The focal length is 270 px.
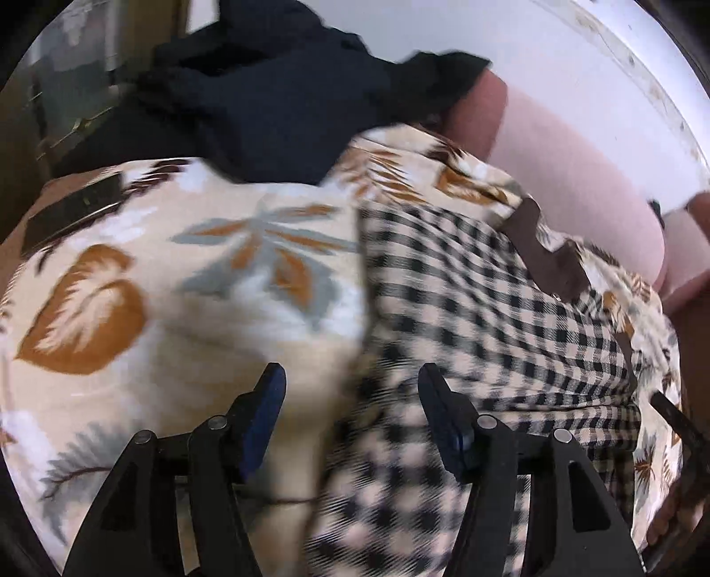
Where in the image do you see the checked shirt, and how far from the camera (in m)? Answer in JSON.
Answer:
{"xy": [488, 320], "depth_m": 0.209}

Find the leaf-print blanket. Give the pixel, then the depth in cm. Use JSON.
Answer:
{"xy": [178, 266], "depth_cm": 19.2}

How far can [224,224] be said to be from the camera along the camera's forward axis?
0.226 meters

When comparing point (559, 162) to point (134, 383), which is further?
point (559, 162)

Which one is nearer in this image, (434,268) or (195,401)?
(195,401)

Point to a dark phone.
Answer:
(71, 213)

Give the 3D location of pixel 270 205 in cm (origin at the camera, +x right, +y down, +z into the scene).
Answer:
(-8.2, -8.8, 24.8)

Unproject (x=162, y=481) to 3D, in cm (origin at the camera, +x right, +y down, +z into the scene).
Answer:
(-5.4, 5.2, 4.9)

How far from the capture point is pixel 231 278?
19.4cm

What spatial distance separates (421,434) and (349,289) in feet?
0.398

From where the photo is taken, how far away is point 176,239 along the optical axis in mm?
209

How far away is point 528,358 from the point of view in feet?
0.628

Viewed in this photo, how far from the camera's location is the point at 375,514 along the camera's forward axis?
0.119 meters

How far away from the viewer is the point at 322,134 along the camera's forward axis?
0.266m

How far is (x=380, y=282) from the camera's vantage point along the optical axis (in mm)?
205

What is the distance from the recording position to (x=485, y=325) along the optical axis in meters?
0.200

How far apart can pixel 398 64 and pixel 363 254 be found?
1.491ft

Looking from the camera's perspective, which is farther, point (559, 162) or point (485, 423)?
point (559, 162)

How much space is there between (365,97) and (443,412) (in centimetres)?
34.2
